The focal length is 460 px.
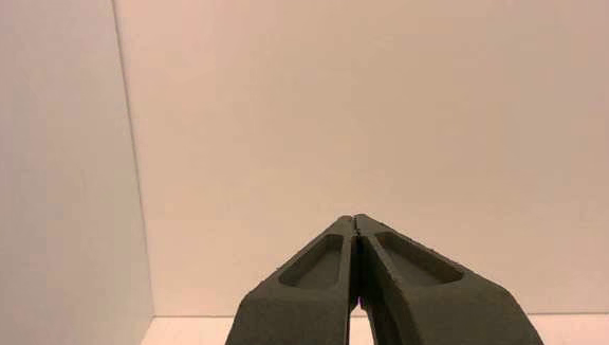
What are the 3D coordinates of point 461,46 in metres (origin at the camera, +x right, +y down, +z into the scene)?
(0.192, -0.154, 0.545)

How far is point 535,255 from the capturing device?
638 mm

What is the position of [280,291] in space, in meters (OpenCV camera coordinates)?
(-0.004, 0.023, 0.090)

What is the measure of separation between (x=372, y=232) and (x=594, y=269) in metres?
0.668

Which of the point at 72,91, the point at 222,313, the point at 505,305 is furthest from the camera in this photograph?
the point at 222,313

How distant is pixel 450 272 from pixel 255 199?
541mm

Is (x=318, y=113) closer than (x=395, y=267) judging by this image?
No

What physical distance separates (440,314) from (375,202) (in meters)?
0.544

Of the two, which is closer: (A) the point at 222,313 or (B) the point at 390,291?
(B) the point at 390,291

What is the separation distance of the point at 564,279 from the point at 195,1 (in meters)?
0.633

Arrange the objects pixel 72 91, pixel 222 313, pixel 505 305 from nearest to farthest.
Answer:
pixel 505 305
pixel 72 91
pixel 222 313

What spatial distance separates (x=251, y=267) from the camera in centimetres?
66.4

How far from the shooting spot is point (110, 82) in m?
0.561

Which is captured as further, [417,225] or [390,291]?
[417,225]

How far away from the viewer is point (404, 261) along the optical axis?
0.103 m

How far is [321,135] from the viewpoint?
23.29 inches

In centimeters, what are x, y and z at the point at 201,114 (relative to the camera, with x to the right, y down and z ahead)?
(-13.2, -7.5, 59.5)

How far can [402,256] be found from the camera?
0.106 m

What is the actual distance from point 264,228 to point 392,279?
55.3 cm

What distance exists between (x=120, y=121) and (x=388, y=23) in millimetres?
355

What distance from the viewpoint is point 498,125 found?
1.892ft

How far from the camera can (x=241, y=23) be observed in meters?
0.555

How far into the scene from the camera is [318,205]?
62.4 cm
